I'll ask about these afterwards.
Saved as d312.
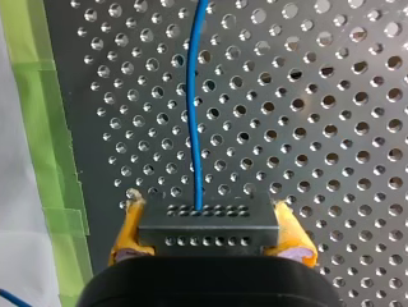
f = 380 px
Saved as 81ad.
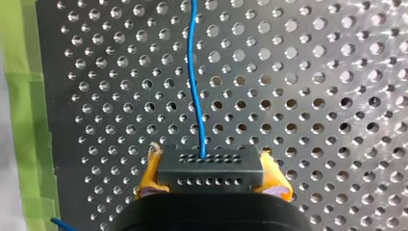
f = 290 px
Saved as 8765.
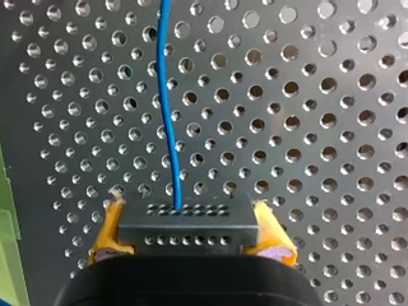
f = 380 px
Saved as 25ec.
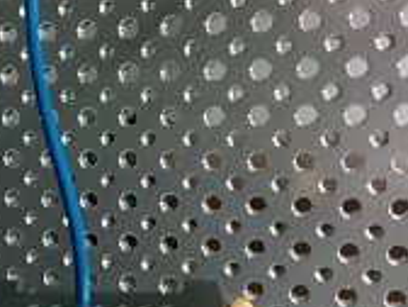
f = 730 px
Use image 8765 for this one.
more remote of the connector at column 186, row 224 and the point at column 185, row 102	the point at column 185, row 102
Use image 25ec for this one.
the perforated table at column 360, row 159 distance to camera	33.5 cm
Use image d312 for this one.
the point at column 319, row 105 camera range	26.2 cm
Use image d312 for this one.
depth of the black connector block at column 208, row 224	10.7 cm
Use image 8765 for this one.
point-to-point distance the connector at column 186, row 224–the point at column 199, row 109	14.0 cm
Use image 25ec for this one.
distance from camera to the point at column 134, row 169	34.7 cm
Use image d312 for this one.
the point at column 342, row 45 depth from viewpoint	24.8 cm
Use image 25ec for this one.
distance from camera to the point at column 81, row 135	35.0 cm
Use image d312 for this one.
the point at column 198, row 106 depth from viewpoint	28.3 cm
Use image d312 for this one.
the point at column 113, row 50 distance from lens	28.6 cm
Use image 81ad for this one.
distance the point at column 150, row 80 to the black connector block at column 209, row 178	15.7 cm
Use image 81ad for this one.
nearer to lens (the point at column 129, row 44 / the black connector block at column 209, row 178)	the black connector block at column 209, row 178
